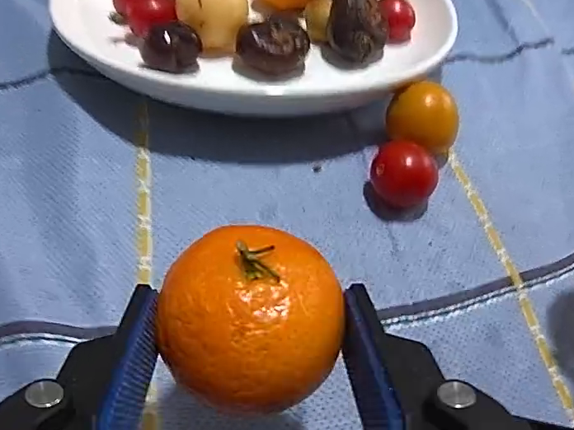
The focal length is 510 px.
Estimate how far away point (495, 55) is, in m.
0.33
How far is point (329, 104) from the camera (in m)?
0.23
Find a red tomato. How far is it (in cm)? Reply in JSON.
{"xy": [402, 171], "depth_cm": 21.0}
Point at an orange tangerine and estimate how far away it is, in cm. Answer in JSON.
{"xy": [250, 318], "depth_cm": 9.9}
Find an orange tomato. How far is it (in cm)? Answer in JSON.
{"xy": [421, 116], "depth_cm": 22.8}
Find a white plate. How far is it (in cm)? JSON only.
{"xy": [91, 1], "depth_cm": 30.7}
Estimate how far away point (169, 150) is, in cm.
24.4
